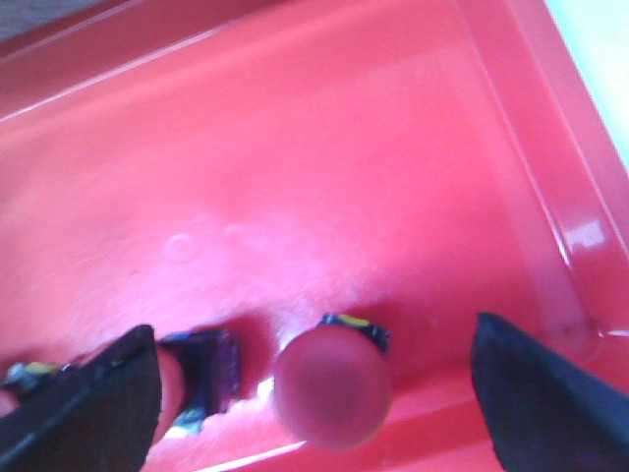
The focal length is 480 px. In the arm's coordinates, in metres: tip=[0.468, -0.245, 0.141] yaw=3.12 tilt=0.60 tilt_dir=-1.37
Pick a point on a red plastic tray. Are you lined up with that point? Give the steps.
Red plastic tray: at (403, 164)
Going straight down, the gripper lands at: (340, 352)
Error right in the picture ≈ 0.025 m
Error up in the picture ≈ 0.085 m
Picture right, in the arm's axes = (cos(yaw), sin(yaw)) = (cos(3.12), sin(3.12)) = (-1.000, 0.022)
Picture up, in the arm's axes = (-sin(yaw), cos(yaw)) = (-0.022, -1.000)
Move = error right × picture right + error up × picture up = 0.025 × (-1.000, 0.022) + 0.085 × (-0.022, -1.000) = (-0.027, -0.084) m
Goal = tip + move = (0.468, -0.245) + (-0.027, -0.084) = (0.441, -0.329) m
Distance to move = √((-0.027)² + (-0.084)²) = 0.088 m
Lined up (within 0.02 m)? 0.088 ≥ 0.02, so no
